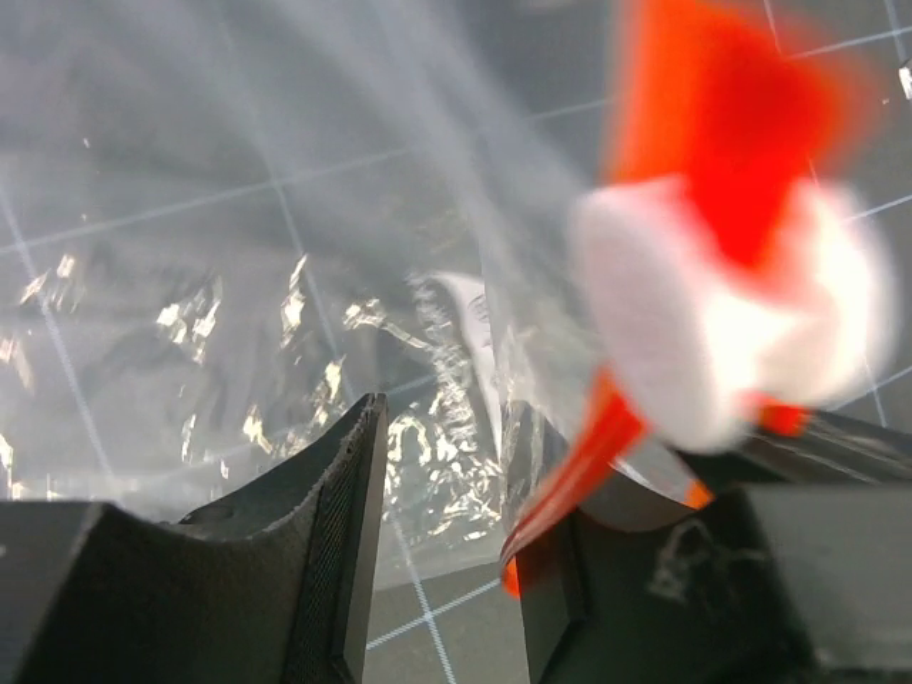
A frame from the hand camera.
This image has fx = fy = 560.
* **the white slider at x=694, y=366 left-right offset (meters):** right: 0.037
